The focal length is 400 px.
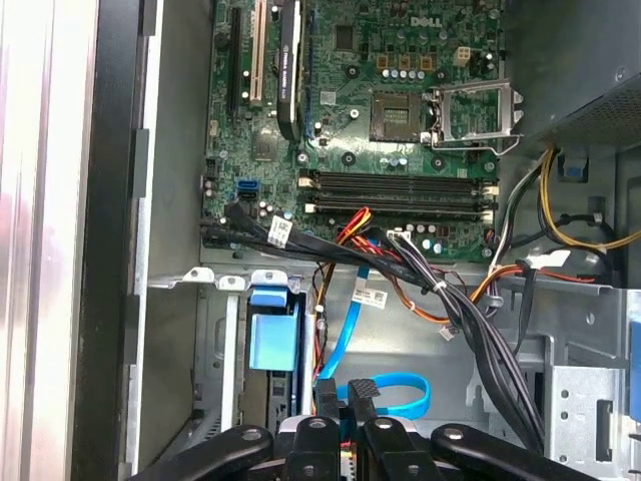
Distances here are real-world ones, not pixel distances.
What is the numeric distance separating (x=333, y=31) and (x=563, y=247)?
0.850ft

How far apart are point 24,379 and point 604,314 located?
442mm

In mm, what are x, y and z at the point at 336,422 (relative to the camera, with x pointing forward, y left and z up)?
(121, -6, -54)

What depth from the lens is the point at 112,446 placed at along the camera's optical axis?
174 mm

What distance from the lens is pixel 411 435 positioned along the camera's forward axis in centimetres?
11.5

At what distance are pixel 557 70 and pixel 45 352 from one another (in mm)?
465

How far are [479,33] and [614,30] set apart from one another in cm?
14.0

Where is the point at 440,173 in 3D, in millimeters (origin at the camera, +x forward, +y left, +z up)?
(333, -102, 60)

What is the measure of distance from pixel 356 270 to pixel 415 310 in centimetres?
5.9

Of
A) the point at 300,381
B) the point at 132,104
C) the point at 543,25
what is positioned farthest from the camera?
the point at 543,25

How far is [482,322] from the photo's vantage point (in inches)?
9.99

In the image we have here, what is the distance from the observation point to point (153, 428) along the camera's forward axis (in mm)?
244

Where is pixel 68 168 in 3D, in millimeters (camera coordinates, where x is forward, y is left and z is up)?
(355, 225, 69)

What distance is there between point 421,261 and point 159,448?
0.696ft

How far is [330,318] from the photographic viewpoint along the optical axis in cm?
34.3

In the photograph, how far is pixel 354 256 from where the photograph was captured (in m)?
0.265

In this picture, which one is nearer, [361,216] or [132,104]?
[132,104]

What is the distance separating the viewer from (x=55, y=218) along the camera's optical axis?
35.4cm

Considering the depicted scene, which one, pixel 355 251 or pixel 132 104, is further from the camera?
pixel 355 251

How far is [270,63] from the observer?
1.102ft

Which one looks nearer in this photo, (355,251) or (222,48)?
(355,251)

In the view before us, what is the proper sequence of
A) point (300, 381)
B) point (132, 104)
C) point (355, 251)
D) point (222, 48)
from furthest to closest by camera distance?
point (222, 48), point (355, 251), point (300, 381), point (132, 104)

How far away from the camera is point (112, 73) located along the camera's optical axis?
17.8 centimetres
